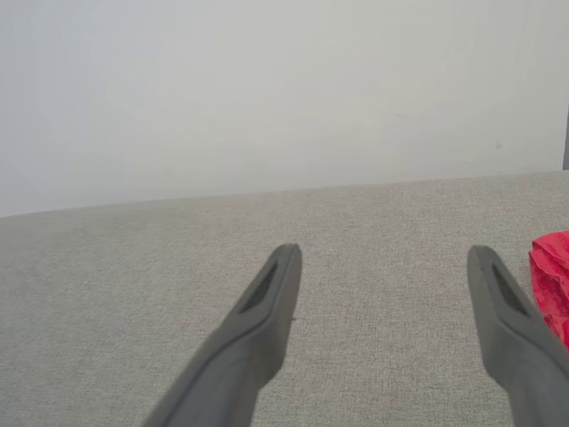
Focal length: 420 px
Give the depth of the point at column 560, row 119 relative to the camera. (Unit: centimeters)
Approximately 56 cm.
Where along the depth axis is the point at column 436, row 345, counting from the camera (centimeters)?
Approximately 27 cm.
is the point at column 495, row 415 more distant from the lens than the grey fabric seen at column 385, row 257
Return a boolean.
False
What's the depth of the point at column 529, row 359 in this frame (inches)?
Approximately 3 in.
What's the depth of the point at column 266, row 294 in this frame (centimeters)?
Approximately 10 cm.
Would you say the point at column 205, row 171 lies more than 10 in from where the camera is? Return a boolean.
True
